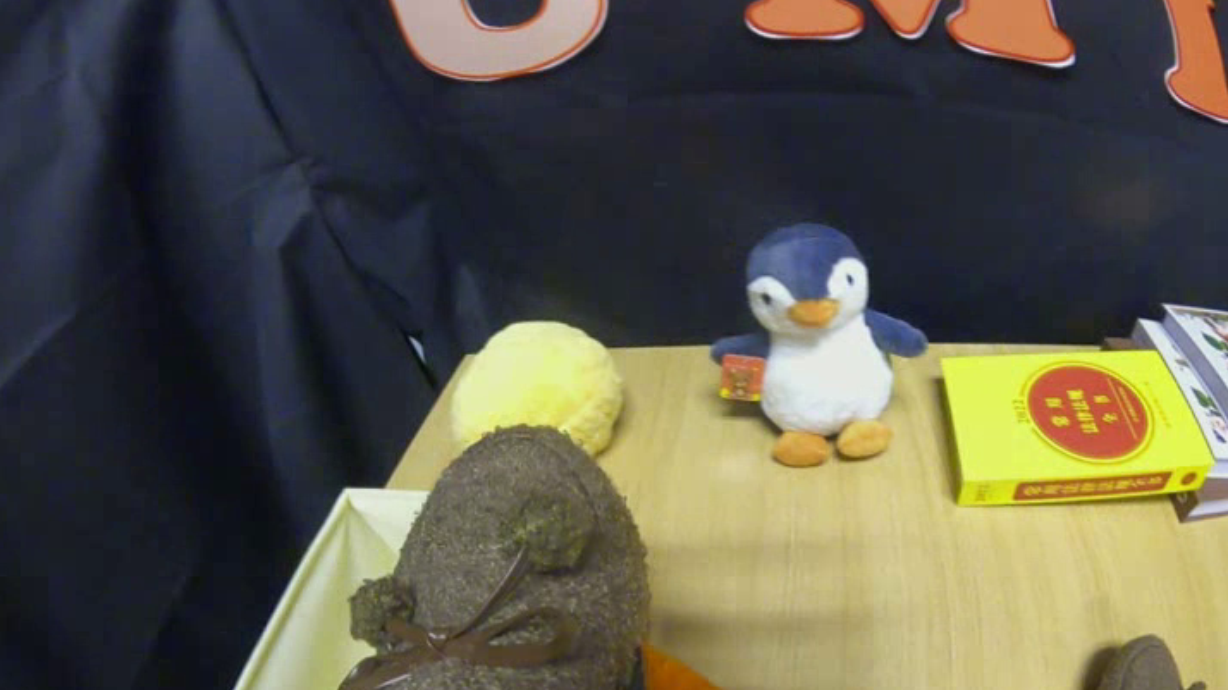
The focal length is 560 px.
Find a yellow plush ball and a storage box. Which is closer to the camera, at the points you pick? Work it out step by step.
Yellow plush ball: at (539, 381), depth ≈ 47.5 cm
Storage box: at (281, 673), depth ≈ 26.1 cm
Compare the depths: 26.1 < 47.5
Closer to the camera: storage box
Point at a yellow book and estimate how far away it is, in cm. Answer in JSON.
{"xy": [1072, 422], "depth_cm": 37.7}
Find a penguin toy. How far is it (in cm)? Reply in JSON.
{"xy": [819, 346], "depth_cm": 43.4}
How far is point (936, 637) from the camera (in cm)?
33.1
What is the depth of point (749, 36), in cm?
42.7
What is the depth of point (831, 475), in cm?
46.8
